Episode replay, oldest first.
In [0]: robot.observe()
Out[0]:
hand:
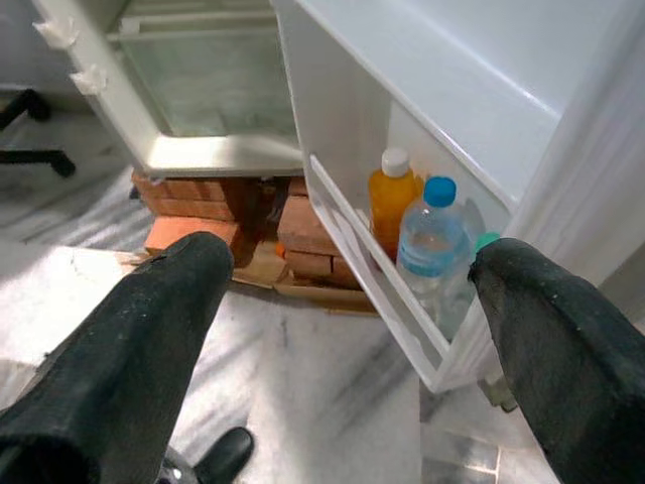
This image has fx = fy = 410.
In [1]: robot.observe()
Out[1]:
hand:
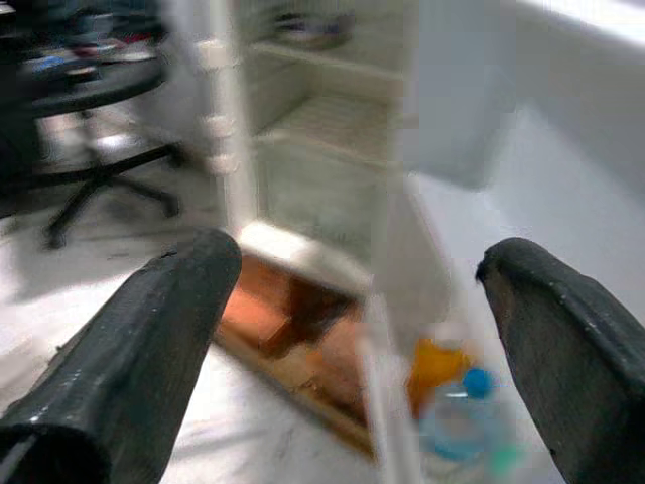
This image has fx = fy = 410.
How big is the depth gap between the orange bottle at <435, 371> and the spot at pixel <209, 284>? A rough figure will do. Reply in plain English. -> The depth of the orange bottle at <435, 371> exceeds that of the spot at pixel <209, 284> by 38 centimeters.
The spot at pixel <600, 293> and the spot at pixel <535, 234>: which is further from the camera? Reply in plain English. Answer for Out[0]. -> Out of the spot at pixel <600, 293> and the spot at pixel <535, 234>, the one further from the camera is the spot at pixel <535, 234>.
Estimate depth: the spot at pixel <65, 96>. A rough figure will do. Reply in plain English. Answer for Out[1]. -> Looking through the camera, the spot at pixel <65, 96> is about 95 centimeters away.
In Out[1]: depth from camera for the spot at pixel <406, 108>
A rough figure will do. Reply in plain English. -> Seen from the camera, the spot at pixel <406, 108> lies at a depth of 41 centimeters.
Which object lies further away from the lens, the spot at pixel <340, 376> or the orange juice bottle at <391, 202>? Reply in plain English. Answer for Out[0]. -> Between the orange juice bottle at <391, 202> and the spot at pixel <340, 376>, the one that lies farther from the camera is the spot at pixel <340, 376>.
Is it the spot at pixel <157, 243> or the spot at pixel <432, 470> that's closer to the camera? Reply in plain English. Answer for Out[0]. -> For the spot at pixel <157, 243> versus the spot at pixel <432, 470>, closer to the camera is the spot at pixel <432, 470>.
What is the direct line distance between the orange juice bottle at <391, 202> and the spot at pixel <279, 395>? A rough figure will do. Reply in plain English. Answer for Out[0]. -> The Euclidean distance from the orange juice bottle at <391, 202> to the spot at pixel <279, 395> measures 50 centimeters.
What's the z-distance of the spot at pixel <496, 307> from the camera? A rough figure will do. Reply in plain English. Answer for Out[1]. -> The estimated depth of the spot at pixel <496, 307> from the camera is 9 centimeters.
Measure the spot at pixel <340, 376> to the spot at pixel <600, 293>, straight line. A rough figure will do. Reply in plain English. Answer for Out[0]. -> Between the spot at pixel <340, 376> and the spot at pixel <600, 293>, the distance is 76 centimeters.
